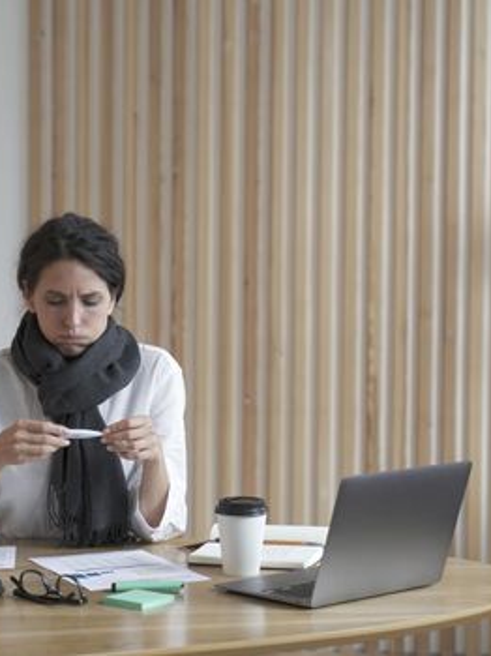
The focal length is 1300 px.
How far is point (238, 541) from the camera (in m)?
2.50
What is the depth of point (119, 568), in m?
2.54
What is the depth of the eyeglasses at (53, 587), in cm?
231.6
